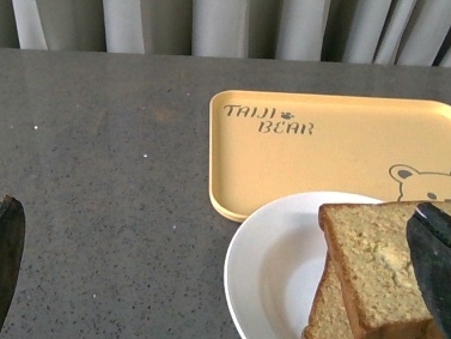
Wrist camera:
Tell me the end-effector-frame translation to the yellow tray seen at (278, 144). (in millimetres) 112mm to the right; 224mm down; 364mm forward
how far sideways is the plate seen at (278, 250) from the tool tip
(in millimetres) 79mm to the right
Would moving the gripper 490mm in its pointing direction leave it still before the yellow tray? No
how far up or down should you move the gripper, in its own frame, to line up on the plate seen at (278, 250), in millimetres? 218mm down
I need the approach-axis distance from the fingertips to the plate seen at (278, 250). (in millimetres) 200mm
